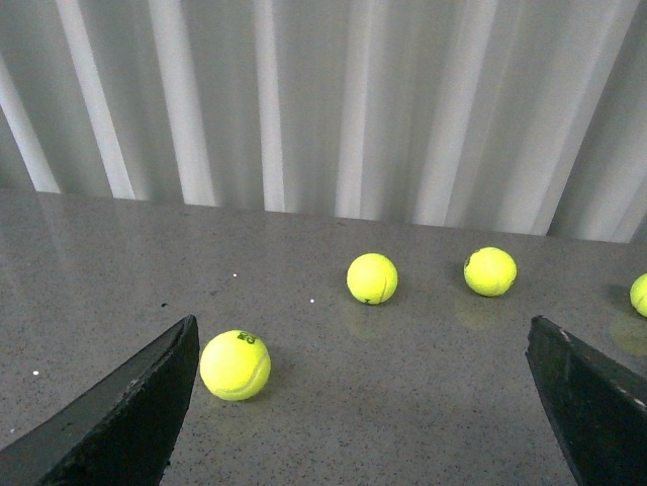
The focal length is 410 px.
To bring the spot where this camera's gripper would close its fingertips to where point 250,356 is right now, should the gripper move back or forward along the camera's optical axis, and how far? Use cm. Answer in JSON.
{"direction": "forward", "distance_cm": 28.0}

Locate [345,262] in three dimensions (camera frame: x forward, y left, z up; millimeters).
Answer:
(627, -34, -21)

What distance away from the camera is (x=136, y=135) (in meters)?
0.716

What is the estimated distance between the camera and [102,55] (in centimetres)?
62.4

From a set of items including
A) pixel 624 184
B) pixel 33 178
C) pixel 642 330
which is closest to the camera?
pixel 642 330

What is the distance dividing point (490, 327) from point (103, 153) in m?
0.704

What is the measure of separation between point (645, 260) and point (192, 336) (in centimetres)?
82.9

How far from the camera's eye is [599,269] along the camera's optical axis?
654 mm

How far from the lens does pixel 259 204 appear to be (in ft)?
2.544

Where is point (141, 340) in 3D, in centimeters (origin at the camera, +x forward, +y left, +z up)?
(46.3, 21.0, -10.5)

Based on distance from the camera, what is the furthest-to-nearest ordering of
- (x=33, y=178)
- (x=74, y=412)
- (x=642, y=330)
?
(x=33, y=178) → (x=642, y=330) → (x=74, y=412)

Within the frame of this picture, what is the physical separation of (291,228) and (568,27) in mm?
511

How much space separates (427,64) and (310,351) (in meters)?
0.464

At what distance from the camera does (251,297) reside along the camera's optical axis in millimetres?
540

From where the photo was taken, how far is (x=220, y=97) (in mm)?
672

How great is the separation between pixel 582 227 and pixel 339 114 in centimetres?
49.5

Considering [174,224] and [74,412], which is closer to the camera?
[74,412]

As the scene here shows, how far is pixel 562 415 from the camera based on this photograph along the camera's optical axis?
0.285 feet

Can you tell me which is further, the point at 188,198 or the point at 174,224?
the point at 188,198

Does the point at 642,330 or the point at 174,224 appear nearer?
the point at 642,330

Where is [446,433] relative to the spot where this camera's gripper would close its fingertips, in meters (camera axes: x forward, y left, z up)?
(0.280, -0.108, -0.154)

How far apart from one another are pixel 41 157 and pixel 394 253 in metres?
0.667

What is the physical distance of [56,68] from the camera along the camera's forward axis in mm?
672

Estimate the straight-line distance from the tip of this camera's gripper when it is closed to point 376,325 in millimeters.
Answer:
416

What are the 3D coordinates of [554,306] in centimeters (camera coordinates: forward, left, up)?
(56.1, -32.4, -8.0)

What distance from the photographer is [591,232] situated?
734 mm

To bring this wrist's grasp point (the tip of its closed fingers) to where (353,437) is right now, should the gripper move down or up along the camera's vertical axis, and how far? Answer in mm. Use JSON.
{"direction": "down", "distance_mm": 154}
